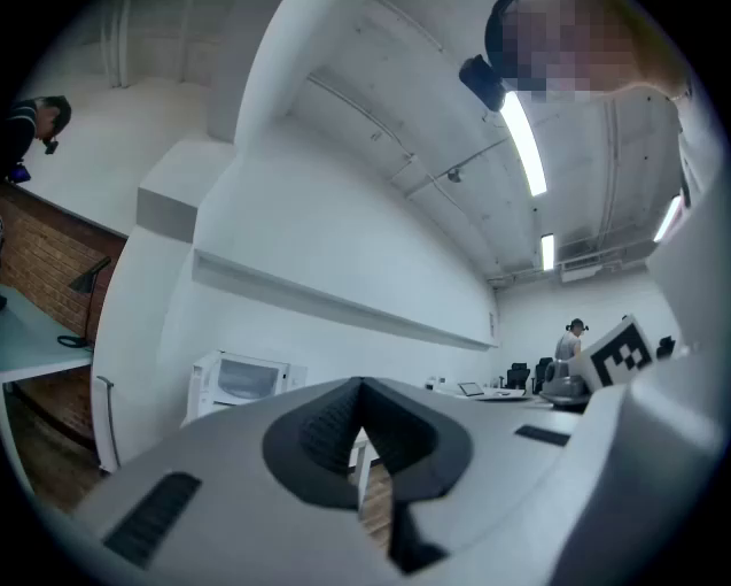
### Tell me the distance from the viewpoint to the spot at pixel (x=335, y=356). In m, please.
Relative to the camera, the spot at pixel (x=335, y=356) sits at a depth of 1.27 meters.

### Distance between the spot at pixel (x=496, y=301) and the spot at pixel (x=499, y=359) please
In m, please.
The vector from the spot at pixel (x=496, y=301) to the spot at pixel (x=499, y=359) has a length of 1.56 meters.

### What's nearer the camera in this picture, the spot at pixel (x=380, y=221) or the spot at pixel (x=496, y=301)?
Comparing how far the spot at pixel (x=380, y=221) and the spot at pixel (x=496, y=301) are from the camera, the nearer is the spot at pixel (x=380, y=221).

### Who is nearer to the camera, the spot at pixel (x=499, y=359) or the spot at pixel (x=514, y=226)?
Of the spot at pixel (x=499, y=359) and the spot at pixel (x=514, y=226), the one in front from the camera's view is the spot at pixel (x=514, y=226).

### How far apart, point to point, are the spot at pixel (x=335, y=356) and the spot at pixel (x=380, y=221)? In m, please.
The Euclidean distance from the spot at pixel (x=335, y=356) to the spot at pixel (x=380, y=221) measures 1.32 meters.

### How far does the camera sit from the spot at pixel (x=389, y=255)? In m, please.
From where the picture was taken, the spot at pixel (x=389, y=255) is about 1.63 meters away.

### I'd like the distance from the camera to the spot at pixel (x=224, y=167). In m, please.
In camera coordinates, the spot at pixel (x=224, y=167) has a depth of 0.67 meters.

